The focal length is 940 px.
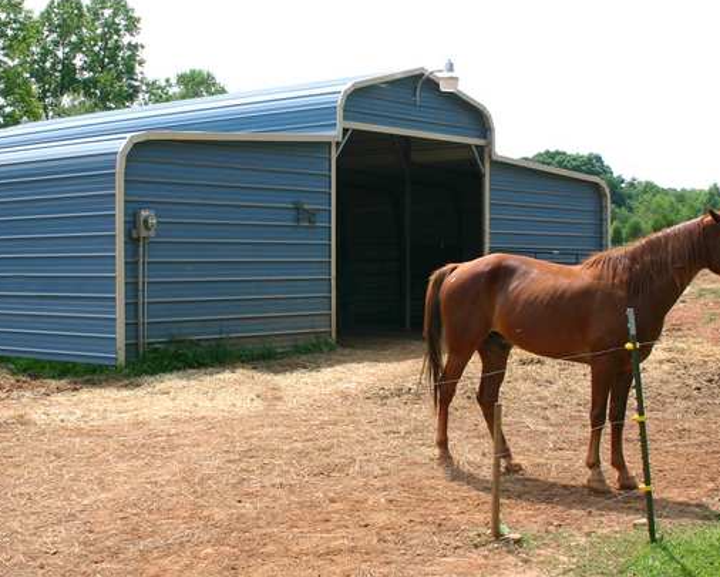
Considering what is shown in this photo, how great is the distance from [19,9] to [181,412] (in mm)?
40245

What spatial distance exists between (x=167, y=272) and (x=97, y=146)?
6.32 feet

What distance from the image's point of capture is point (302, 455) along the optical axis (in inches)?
300

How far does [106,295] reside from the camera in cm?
1201

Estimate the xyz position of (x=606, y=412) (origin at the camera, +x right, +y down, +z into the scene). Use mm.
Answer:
(1956, 977, 7604)

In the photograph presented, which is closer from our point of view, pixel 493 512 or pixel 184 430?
pixel 493 512

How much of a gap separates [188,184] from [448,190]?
379 inches

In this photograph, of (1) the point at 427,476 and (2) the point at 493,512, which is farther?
(1) the point at 427,476

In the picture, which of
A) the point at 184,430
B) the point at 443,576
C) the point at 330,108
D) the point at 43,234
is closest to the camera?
the point at 443,576

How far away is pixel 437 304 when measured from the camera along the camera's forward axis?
7.74m

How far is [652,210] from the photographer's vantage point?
6748cm

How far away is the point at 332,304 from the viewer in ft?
49.3

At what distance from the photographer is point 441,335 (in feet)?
26.2

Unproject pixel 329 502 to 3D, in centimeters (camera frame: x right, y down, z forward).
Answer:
(-21, 140, 627)

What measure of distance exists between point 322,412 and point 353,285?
12912mm

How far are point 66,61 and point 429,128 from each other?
140 feet

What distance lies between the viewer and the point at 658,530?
5.56 metres

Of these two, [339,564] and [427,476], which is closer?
[339,564]

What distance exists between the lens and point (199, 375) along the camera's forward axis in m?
11.7

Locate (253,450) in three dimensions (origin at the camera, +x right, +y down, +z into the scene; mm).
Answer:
(-877, 1330, 7766)

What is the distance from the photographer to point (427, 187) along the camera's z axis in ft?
70.7

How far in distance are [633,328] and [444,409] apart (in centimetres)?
216

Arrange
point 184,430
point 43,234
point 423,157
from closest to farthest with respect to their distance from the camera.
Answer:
point 184,430 → point 43,234 → point 423,157
